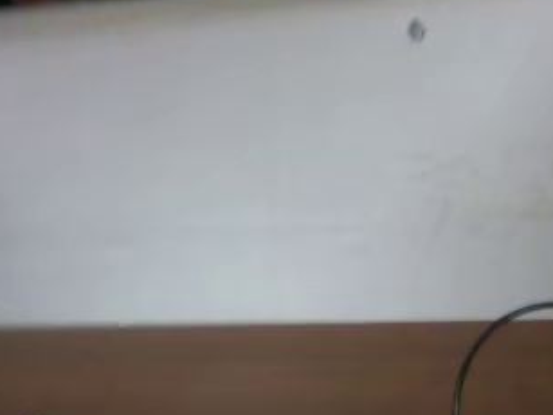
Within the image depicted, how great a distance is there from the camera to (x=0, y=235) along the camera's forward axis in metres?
0.791

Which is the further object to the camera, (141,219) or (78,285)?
(78,285)

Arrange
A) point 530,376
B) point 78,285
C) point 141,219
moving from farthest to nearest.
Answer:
1. point 78,285
2. point 141,219
3. point 530,376

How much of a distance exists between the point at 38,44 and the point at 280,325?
42.3 centimetres

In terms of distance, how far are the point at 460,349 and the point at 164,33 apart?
0.472m

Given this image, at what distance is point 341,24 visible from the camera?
0.613 meters

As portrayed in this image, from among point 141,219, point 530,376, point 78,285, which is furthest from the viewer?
point 78,285

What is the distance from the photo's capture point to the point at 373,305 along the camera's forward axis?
0.707 metres

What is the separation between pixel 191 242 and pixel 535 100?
1.407 feet

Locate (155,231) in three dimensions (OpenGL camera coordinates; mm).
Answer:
(-143, -31, -741)

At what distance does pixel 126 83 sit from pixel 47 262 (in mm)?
264

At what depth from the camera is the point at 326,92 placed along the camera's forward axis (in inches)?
25.14

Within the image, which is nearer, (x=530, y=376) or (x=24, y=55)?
(x=530, y=376)

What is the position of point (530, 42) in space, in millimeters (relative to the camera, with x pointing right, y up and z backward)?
(257, 167, -571)

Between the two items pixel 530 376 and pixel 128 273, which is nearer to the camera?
pixel 530 376

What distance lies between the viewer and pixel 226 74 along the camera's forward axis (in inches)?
25.90

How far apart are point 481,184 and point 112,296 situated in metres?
0.485

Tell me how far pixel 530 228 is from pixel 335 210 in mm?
223

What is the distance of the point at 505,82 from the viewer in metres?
0.588

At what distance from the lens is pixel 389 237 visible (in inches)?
26.54

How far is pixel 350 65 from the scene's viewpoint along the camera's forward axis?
62.3cm

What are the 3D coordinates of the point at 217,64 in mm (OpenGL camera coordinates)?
(-61, 154, -656)

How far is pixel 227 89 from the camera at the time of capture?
0.663 meters
